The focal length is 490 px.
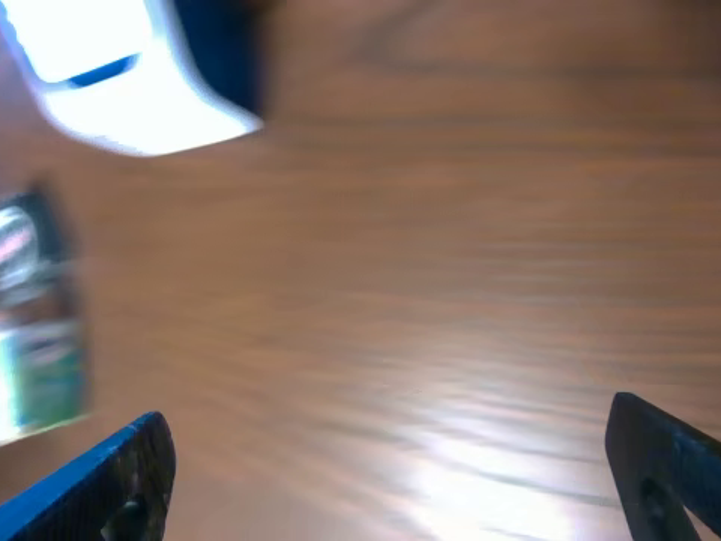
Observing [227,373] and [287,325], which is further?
[227,373]

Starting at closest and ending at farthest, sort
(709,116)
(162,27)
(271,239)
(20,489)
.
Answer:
(709,116) < (162,27) < (271,239) < (20,489)

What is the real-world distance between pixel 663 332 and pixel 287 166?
19.3 cm

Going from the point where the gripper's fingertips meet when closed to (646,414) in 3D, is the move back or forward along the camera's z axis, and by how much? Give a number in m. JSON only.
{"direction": "back", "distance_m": 0.017}

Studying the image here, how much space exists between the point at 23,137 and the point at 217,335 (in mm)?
231

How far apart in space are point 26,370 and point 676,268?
0.386 m

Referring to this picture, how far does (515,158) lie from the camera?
0.207 m

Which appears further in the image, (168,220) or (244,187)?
(168,220)

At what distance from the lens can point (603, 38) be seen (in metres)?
0.187

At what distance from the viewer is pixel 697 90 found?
0.174 meters

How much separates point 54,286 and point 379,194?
27.6 cm

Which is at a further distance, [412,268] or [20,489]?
[20,489]

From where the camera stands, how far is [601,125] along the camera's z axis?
19.0cm

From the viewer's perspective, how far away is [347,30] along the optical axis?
0.239 metres

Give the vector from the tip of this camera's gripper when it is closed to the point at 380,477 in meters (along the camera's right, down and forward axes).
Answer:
(0.007, 0.073, 0.159)

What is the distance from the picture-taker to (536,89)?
200 millimetres

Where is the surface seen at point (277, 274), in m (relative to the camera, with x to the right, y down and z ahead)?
(-0.046, 0.002, 0.273)

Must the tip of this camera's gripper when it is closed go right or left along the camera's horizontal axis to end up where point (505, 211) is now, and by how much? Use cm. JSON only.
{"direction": "right", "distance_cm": 6.0}

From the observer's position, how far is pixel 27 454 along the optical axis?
1.352 ft

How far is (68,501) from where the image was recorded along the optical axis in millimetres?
63

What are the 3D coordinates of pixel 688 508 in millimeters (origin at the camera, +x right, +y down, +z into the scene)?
(44, 32, 63)

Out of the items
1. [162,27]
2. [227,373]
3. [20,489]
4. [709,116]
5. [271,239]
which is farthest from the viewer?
[20,489]

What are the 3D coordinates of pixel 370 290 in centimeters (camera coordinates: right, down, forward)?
(0.5, 1.0, 24.6)

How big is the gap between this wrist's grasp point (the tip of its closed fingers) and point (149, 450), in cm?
4.1

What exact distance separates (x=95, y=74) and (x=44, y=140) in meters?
0.169

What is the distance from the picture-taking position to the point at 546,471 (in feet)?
0.699

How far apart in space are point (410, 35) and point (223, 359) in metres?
0.208
